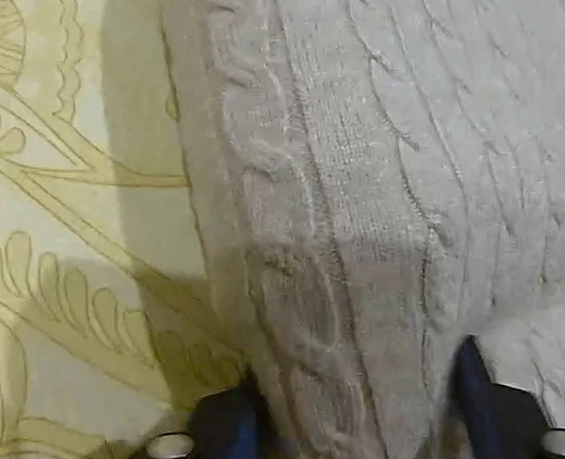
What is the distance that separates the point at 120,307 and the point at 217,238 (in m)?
0.04

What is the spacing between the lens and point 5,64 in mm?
118

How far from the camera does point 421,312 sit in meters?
0.10

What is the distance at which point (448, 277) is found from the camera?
100 millimetres

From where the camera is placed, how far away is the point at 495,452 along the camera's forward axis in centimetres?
7.3

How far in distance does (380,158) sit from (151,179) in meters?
0.06

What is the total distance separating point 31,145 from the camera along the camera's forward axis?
4.58 inches

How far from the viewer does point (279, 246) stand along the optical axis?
9.1cm

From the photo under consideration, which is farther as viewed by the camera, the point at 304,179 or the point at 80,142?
the point at 80,142

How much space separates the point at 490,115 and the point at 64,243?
11.5 cm

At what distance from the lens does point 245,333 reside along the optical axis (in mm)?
96

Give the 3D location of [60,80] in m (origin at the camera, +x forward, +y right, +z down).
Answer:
(0.125, -0.064, -0.041)

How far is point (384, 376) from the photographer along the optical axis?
0.09m

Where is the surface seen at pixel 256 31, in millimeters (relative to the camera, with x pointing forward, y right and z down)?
(98, -7, -42)

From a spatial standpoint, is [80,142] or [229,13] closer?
[229,13]

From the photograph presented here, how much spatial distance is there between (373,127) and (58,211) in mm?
79
